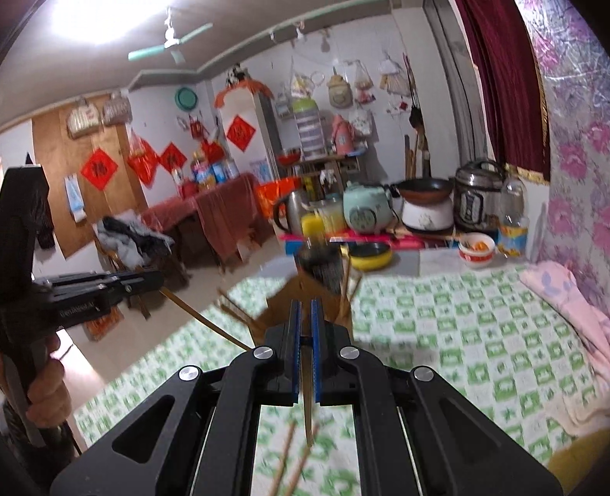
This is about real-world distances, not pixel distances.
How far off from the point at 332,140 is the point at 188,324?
2.137 metres

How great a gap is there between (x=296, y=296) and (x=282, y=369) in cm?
28.6

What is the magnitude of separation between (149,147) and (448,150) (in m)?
3.082

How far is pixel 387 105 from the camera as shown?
1960 millimetres

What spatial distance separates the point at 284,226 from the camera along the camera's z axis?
1.245m

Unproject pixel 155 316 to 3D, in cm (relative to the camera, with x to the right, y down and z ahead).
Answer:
(-126.3, 57.8, 166.5)

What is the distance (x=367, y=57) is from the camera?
176.3cm

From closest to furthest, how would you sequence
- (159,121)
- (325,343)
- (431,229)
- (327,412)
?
(325,343), (327,412), (431,229), (159,121)

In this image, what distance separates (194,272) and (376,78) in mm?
2704

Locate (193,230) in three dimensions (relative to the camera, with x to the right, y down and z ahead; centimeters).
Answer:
(-121.9, -18.6, 239.6)

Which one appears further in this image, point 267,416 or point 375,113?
point 375,113

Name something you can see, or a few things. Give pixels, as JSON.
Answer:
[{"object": "thin brown wooden chopstick", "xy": [308, 405]}]

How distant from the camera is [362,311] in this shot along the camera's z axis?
540 millimetres

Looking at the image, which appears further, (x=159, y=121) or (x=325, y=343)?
(x=159, y=121)

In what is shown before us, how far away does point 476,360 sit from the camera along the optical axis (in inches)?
11.96

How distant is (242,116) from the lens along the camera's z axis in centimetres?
226.9

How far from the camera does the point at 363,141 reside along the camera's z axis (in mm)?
2161

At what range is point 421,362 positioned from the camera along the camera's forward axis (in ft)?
1.150
